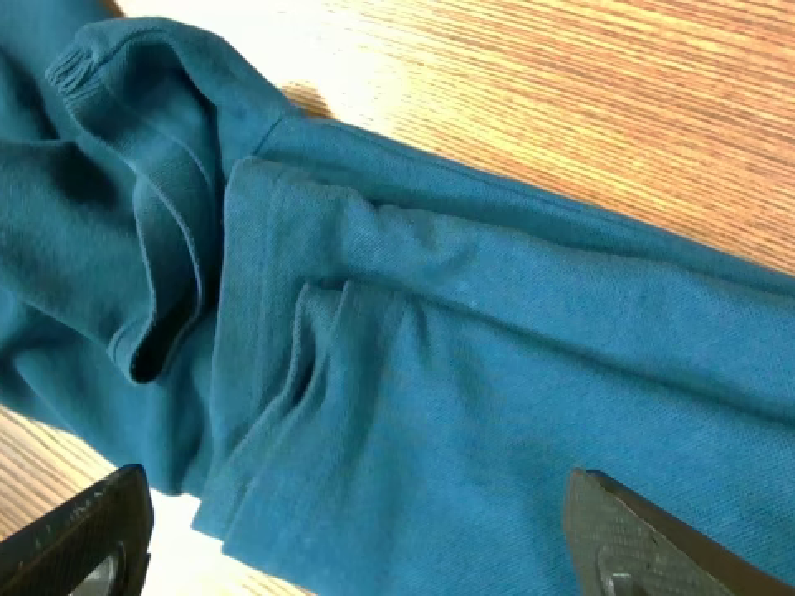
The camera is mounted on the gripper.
What is the lateral distance, with direction, from the gripper tips to the cloth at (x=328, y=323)? 1.5 centimetres to the left
Along the direction of approach, how far does the cloth lie ahead of the tips? Around 9.8 centimetres
